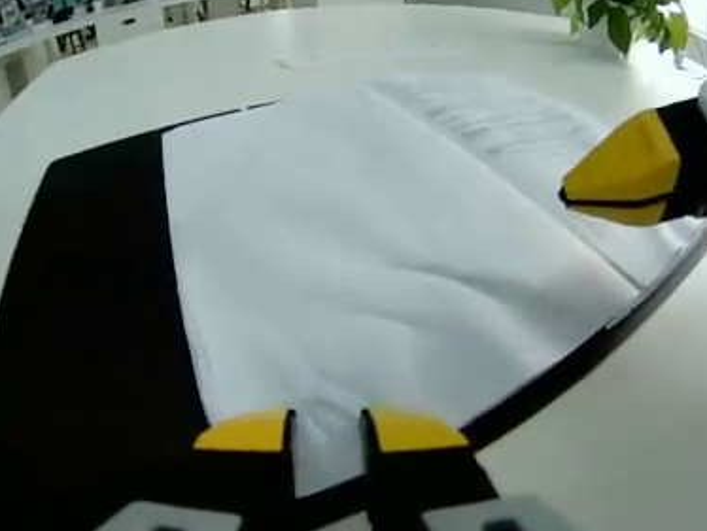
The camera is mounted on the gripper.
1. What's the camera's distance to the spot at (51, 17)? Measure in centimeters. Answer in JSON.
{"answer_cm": 325.7}
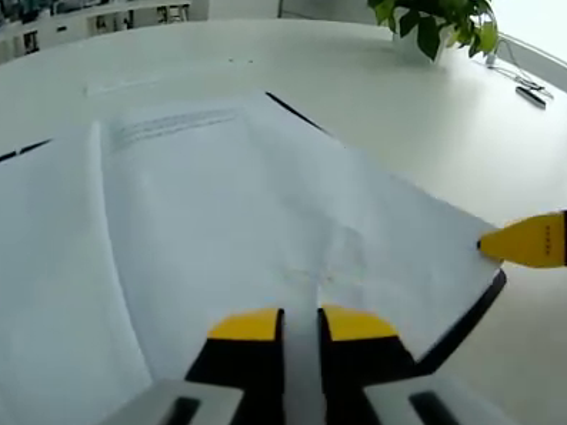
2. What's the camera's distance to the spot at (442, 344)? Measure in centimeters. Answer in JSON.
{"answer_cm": 12.9}
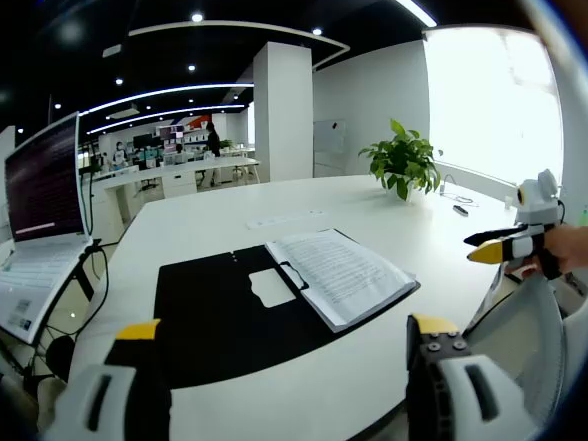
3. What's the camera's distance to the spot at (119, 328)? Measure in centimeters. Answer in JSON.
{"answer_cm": 23.6}
